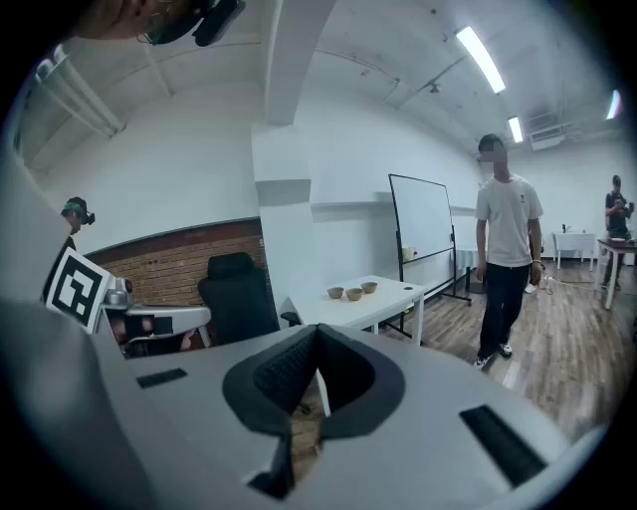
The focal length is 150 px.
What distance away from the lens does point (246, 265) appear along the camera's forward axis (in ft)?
3.569

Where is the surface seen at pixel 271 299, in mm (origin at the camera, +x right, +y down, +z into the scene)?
(-375, 382, 1148)

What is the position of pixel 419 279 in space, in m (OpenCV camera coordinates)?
(1.398, 0.379, 1.819)

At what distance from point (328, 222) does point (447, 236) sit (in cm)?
158.1

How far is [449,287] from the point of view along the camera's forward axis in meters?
2.103

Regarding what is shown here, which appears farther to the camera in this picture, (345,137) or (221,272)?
(345,137)

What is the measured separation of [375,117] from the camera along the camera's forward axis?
4.706ft

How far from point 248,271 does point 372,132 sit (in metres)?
1.950

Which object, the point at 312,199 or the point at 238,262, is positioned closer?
the point at 238,262

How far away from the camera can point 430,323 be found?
1.446 meters

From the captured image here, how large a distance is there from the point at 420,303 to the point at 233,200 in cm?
150.8

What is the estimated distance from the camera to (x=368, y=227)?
1.539 meters

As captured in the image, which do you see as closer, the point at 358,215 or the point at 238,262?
the point at 238,262

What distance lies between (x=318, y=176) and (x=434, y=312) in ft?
7.087

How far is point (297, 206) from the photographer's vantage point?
3.722 ft

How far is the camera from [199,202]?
94.3 centimetres

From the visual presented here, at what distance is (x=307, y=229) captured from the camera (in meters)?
1.161

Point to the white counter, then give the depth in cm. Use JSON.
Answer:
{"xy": [384, 304], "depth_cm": 74.1}
